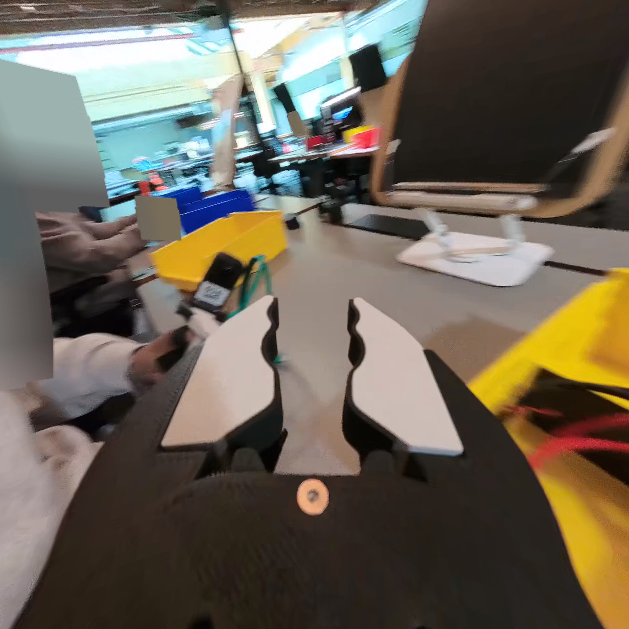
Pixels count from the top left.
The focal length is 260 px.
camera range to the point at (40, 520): 20.0 cm
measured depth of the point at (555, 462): 23.0 cm
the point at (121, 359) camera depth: 36.8 cm
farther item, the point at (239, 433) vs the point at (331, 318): the point at (331, 318)
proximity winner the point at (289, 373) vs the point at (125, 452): the point at (125, 452)
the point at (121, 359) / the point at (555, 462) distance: 50.4 cm
